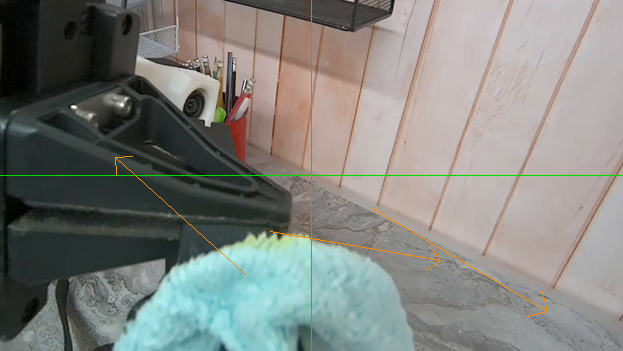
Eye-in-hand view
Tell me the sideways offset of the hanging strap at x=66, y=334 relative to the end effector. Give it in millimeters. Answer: 197 mm left
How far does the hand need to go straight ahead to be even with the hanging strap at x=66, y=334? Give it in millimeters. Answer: roughly 176 mm
